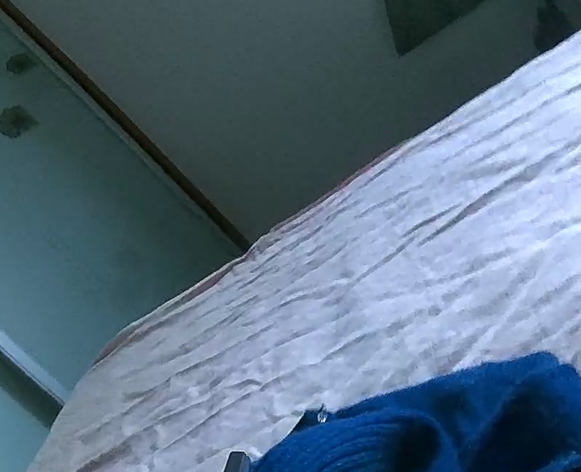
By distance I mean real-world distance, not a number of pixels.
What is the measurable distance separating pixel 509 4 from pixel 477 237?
1.063m

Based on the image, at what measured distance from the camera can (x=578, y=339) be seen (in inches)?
7.18

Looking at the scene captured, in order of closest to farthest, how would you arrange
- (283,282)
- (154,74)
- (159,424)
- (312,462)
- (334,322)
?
(312,462) → (334,322) → (159,424) → (283,282) → (154,74)

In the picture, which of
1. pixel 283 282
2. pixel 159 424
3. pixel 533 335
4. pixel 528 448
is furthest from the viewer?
pixel 283 282

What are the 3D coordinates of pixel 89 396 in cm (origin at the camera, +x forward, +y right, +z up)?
(64.8, -26.5, -20.3)

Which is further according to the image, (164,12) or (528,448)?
(164,12)

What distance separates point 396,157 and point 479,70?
2.769 feet

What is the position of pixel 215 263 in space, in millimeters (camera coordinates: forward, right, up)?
(1574, -220, -79)

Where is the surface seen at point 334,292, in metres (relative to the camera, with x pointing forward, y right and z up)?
(0.379, 0.031, -0.040)

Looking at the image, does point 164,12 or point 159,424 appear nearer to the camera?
point 159,424

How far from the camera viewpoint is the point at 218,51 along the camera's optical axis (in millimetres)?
1394

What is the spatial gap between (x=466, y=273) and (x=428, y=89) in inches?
43.69

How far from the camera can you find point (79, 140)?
4.591 feet

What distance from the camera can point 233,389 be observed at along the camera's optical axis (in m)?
0.366

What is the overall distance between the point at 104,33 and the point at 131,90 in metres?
0.196

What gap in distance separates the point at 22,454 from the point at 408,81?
1.208 m

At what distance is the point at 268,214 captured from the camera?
5.294 ft

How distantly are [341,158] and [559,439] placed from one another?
135.8 cm

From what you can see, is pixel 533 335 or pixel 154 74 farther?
pixel 154 74

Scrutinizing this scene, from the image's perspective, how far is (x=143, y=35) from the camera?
1417 mm

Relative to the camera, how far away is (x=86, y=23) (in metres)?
1.427

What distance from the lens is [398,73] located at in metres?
1.295

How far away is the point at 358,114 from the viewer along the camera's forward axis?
4.520ft
